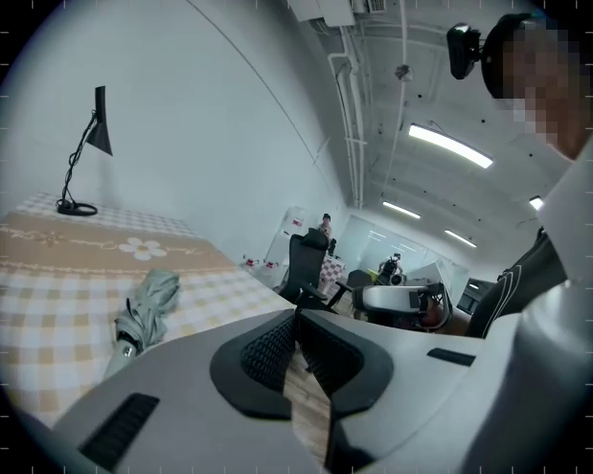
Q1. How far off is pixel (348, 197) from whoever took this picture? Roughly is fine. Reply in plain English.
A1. The camera's distance to pixel (348, 197) comes out to 5.0 meters.

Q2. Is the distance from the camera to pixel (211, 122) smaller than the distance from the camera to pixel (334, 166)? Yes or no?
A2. Yes.

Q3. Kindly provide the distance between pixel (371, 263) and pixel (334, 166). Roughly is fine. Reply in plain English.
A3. Between pixel (371, 263) and pixel (334, 166), the distance is 3.6 meters.

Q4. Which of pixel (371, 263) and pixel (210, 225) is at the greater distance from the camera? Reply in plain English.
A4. Of pixel (371, 263) and pixel (210, 225), the camera is farther from pixel (371, 263).

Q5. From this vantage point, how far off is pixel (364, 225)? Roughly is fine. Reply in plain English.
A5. Pixel (364, 225) is at a depth of 5.1 meters.

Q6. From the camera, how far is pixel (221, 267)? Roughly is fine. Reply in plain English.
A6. Pixel (221, 267) sits 0.6 meters from the camera.

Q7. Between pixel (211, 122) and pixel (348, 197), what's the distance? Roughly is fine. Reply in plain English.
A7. The direct distance between pixel (211, 122) and pixel (348, 197) works out to 4.9 meters.

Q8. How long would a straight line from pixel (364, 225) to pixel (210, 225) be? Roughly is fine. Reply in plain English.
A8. Pixel (364, 225) and pixel (210, 225) sit about 5.1 meters from each other.

